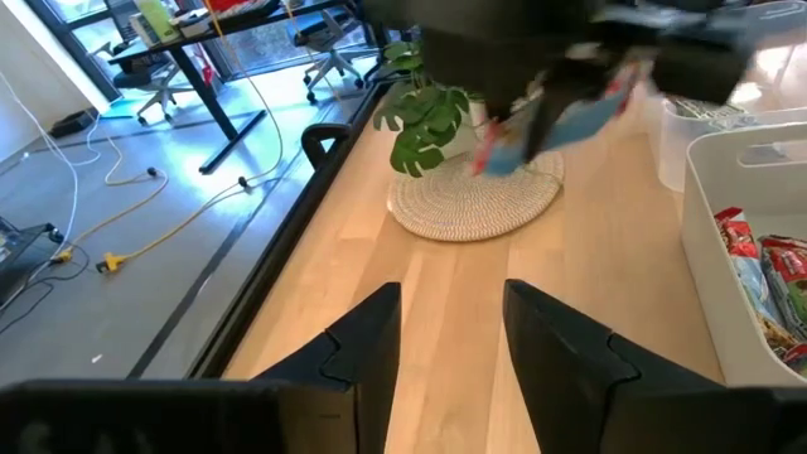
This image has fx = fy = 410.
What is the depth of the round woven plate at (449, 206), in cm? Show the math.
True size ≈ 17.9 cm
Edges: (388, 198), (555, 196)
Apparent size = √((555 − 388)² + (198 − 196)²) = 167 px
Distance = focal length × true size / apparent size = 410 × 17.9 / 167 = 43.9 cm
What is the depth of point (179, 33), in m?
2.04
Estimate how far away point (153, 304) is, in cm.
185.2
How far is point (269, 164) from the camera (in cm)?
253.7
